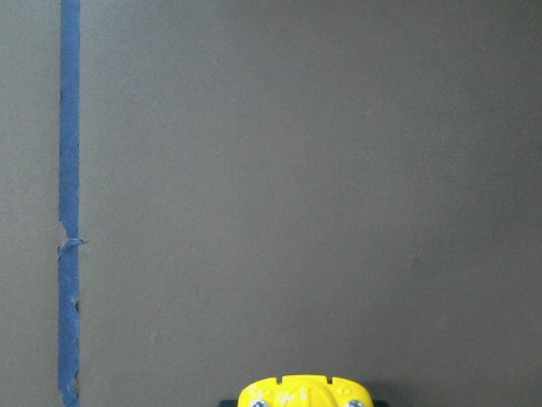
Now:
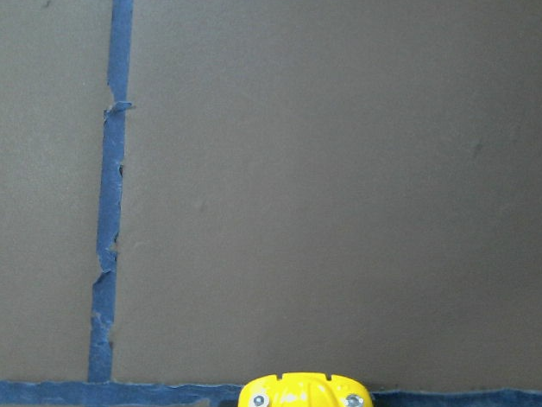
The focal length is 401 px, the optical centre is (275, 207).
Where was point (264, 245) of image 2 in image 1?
[219, 371]
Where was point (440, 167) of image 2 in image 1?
[381, 281]
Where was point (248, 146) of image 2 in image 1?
[198, 272]
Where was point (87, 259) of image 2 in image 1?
[50, 396]
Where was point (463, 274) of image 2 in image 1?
[408, 386]
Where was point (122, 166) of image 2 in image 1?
[78, 300]
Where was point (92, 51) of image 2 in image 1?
[44, 186]
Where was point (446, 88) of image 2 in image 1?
[383, 202]
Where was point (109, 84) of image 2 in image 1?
[61, 218]
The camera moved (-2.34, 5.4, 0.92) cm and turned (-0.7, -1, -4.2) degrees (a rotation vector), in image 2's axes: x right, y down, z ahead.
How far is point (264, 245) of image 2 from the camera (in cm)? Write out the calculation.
Same point in image 1: (219, 371)
Lens distortion: small
Corrected for the turn = (219, 371) rotated by (0.7, 1, 4.2) degrees = (215, 361)
Parallax in y = 361 − 245 = 116 px
Pixels from centre = 361 − 207 = 154 px
Depth = (focal length × move down − pixels from centre × move ahead) ÷ parallax = (401 × 5.4 − 154 × 0.92) ÷ 116 = (2165.4 − 141.68) ÷ 116 = 2023.72 ÷ 116 = 17.4 cm
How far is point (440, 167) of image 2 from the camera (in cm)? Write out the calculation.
Same point in image 1: (381, 281)
Lens distortion: small
Corrected for the turn = (381, 281) rotated by (0.7, 1, 4.2) degrees = (383, 284)
Parallax in y = 284 − 167 = 117 px
Pixels from centre = 284 − 207 = 77 px
Depth = (focal length × move down − pixels from centre × move ahead) ÷ parallax = (401 × 5.4 − 77 × 0.92) ÷ 117 = (2165.4 − 70.84) ÷ 117 = 2094.56 ÷ 117 = 17.9 cm
